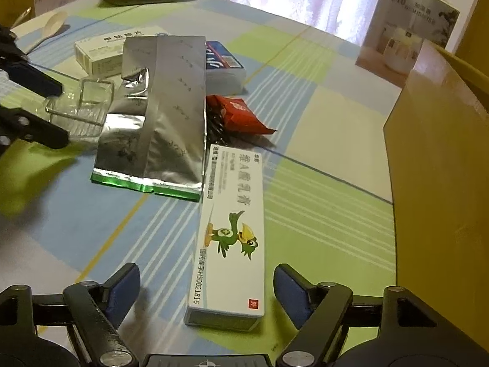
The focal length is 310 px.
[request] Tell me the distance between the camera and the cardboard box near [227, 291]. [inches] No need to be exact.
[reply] 6
